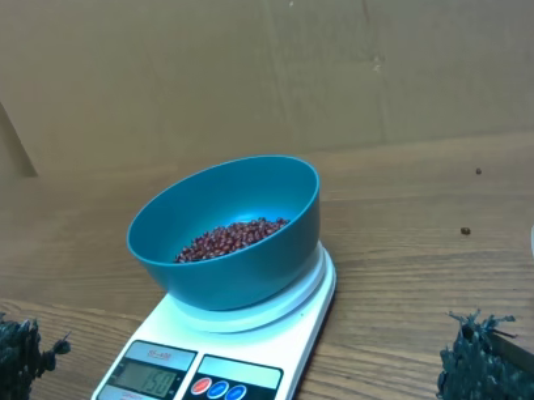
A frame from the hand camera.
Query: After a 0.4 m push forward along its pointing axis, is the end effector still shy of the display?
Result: Nope
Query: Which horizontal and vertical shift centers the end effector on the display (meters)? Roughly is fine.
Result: Left by 0.08 m, down by 0.20 m
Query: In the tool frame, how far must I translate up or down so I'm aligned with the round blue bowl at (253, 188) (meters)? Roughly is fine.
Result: Down by 0.11 m
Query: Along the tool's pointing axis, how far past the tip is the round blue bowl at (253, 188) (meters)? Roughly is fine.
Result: 0.32 m
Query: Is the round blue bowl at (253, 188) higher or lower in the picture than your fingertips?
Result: Higher
